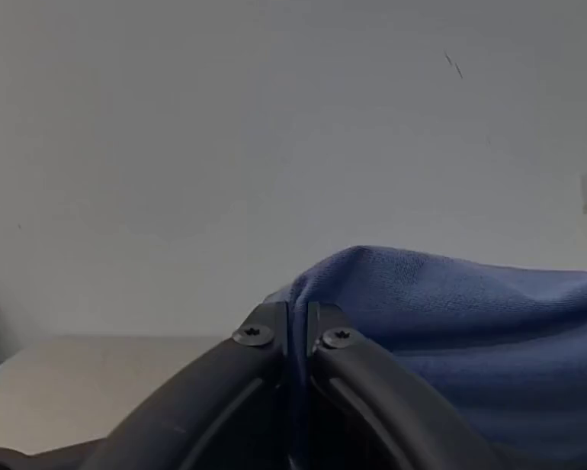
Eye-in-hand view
Q1. Could you check if point (111, 119) is closer to the camera than 260 centimetres? True or false?
A1. true

Q2. From the camera's point of view, how much farther is point (76, 199) than point (544, 231)? Spell it out.
A2. sixteen centimetres

Q3. Find the difference in distance from the camera, point (453, 336) versus point (178, 446). Spell it out.
A3. seven centimetres

Q4. If I'm looking through this camera, how far away is point (1, 210)? Spell it out.
A4. one hundred twenty-five centimetres

